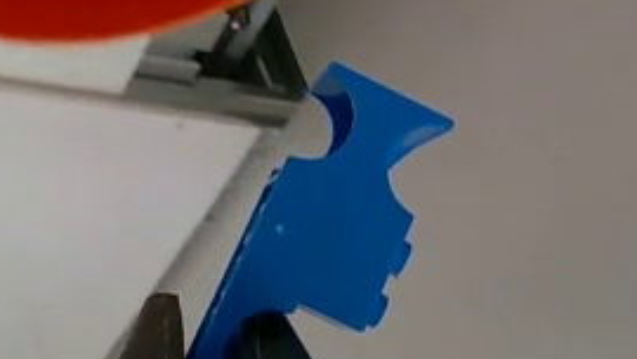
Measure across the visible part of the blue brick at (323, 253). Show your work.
True size ≈ 2.1 cm
Endpoints: (250, 219), (387, 283)
Size in the image = √((387 - 250)² + (283 - 219)²) = 151 px
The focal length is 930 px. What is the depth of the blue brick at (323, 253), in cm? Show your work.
Depth = focal length · true size / size in the image = 930 · 2.1 / 151 = 12.9 cm
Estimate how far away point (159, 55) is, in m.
0.390
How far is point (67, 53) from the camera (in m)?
0.358
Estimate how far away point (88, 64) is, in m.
0.366
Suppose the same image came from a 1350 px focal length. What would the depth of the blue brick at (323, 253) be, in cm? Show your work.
Depth = focal length · true size / size in the image = 1350 · 2.1 / 151 = 18.8 cm
